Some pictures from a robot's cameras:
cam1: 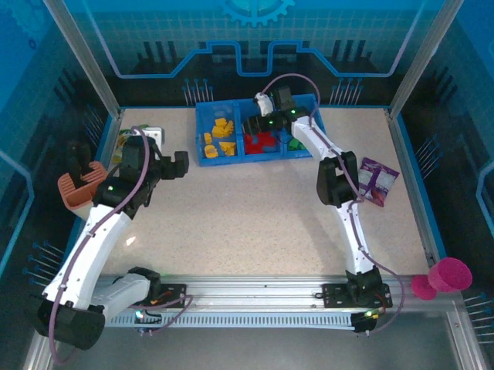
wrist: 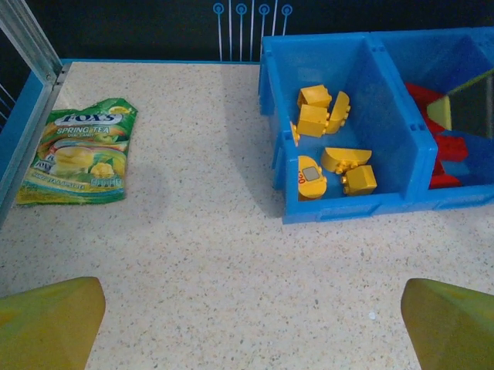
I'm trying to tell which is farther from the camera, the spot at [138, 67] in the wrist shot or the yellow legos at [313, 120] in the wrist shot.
The spot at [138, 67] in the wrist shot.
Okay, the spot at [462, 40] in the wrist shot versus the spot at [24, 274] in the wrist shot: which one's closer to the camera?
The spot at [24, 274] in the wrist shot.
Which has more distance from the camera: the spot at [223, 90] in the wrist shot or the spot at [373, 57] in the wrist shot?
The spot at [223, 90] in the wrist shot.
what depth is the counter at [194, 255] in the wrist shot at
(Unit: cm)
36.7 cm.
